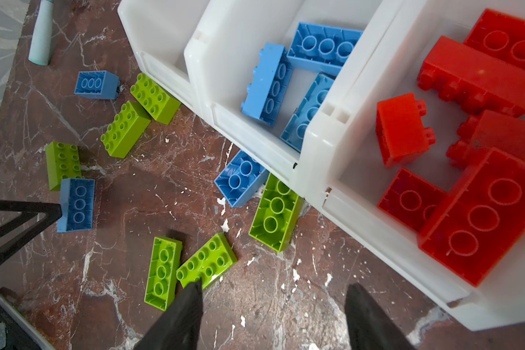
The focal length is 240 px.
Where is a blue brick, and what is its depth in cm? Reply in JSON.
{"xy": [266, 90], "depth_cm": 21.0}
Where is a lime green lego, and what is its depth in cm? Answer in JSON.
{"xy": [213, 259], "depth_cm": 23.7}
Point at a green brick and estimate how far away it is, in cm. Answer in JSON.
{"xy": [273, 224], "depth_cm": 21.1}
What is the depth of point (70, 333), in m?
0.32
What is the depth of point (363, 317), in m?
0.07
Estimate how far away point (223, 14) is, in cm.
18.3
